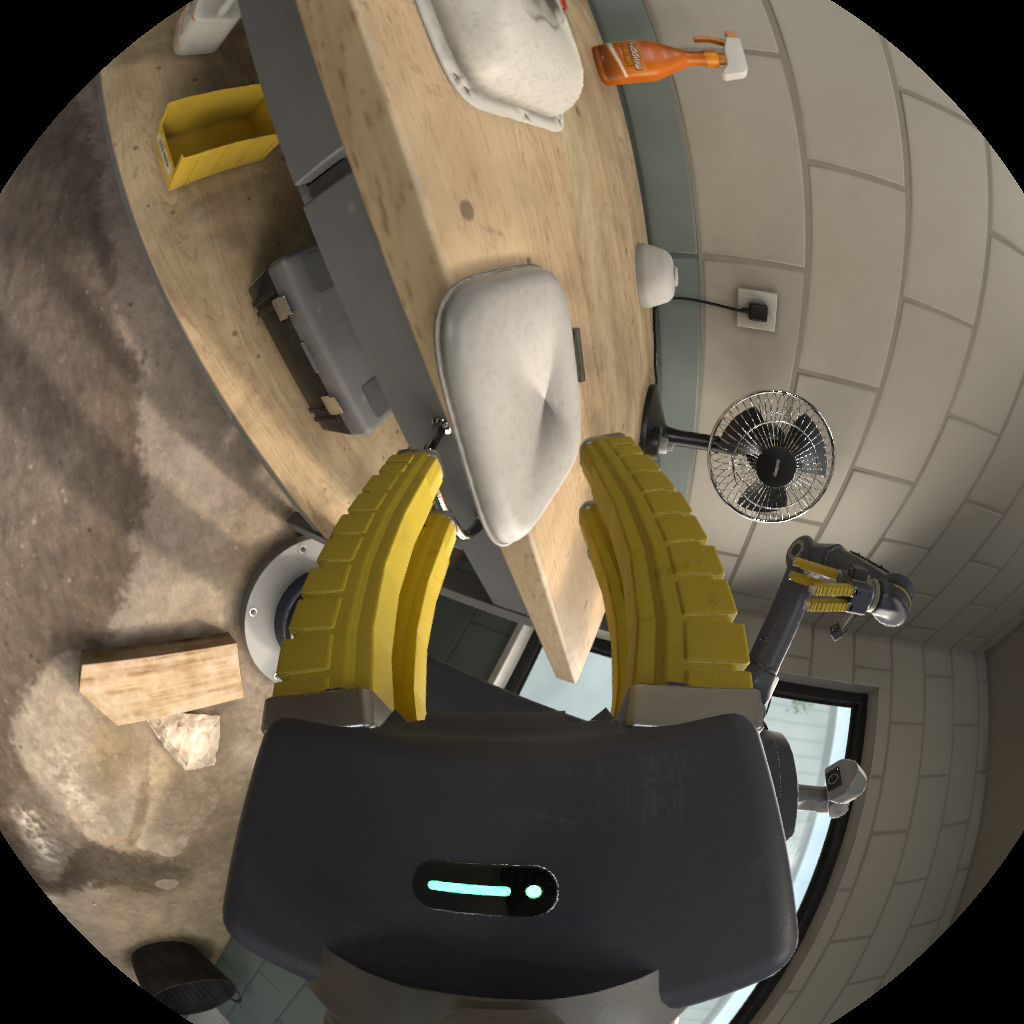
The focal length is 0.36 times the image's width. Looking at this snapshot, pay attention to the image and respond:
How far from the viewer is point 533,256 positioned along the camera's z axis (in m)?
0.201

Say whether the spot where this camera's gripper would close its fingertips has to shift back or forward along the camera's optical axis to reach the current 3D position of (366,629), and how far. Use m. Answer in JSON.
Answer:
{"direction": "back", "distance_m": 0.074}

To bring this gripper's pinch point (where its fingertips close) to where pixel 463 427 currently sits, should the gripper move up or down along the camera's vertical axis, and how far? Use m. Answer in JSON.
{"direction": "up", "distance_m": 0.033}

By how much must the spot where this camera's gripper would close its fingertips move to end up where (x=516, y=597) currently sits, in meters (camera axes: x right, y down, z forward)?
(0.006, 0.133, 0.377)

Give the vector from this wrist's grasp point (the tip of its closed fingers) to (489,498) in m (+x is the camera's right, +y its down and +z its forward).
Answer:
(-0.013, 0.000, 0.050)

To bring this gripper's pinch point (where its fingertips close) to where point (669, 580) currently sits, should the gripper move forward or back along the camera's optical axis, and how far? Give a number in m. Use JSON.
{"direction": "back", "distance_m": 0.072}

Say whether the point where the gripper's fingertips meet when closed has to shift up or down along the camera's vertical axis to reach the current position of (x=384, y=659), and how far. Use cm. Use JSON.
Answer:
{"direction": "down", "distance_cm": 4.0}

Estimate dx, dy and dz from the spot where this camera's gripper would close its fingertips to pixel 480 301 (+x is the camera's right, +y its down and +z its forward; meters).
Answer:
(-0.015, -0.090, 0.001)

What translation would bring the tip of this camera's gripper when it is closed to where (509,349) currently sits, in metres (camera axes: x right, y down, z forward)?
(-0.002, -0.077, 0.028)

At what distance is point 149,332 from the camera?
45.9 cm

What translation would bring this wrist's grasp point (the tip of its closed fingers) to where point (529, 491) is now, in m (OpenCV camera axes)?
(0.010, -0.006, 0.079)

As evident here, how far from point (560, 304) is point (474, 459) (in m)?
0.131

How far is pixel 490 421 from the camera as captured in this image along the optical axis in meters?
0.173

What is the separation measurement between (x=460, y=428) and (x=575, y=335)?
16.6cm

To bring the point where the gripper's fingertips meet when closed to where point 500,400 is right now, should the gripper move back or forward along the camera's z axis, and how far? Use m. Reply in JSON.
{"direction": "forward", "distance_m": 0.030}

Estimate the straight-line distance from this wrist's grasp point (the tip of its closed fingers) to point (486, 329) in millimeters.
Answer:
79

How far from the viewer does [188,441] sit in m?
0.630

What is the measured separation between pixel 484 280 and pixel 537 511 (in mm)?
147

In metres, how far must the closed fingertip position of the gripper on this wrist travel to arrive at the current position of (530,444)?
0.077

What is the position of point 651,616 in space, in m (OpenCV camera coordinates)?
(0.029, 0.021, 0.069)
